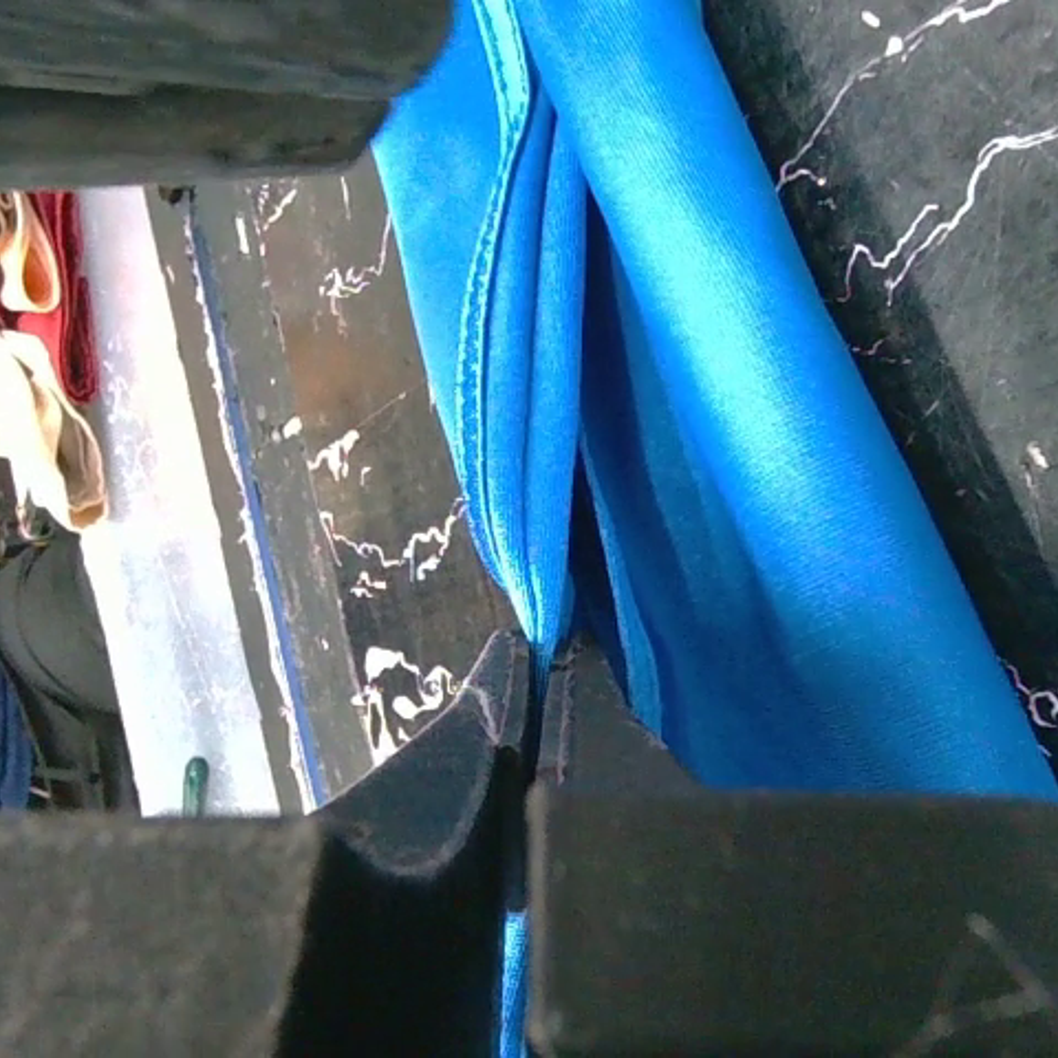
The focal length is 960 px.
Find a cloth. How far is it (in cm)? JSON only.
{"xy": [631, 342], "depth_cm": 14.0}
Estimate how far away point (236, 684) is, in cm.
43.9
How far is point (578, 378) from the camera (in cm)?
14.0
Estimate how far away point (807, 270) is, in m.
0.127
